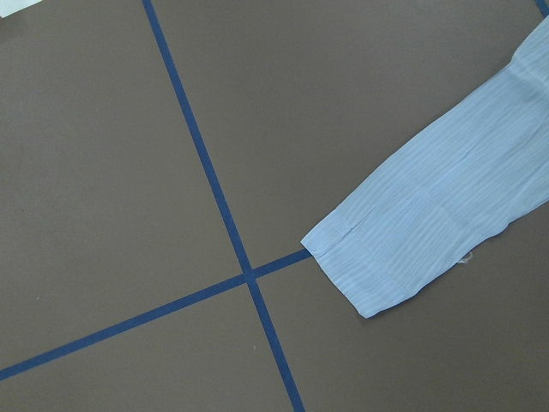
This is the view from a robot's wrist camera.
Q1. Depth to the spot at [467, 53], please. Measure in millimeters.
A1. 425 mm

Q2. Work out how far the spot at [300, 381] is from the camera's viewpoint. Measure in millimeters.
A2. 388 mm

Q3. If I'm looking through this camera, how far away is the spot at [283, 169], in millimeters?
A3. 422 mm

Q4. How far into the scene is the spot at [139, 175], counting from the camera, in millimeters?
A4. 434 mm

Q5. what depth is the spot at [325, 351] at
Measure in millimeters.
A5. 390 mm

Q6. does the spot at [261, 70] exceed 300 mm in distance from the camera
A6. yes

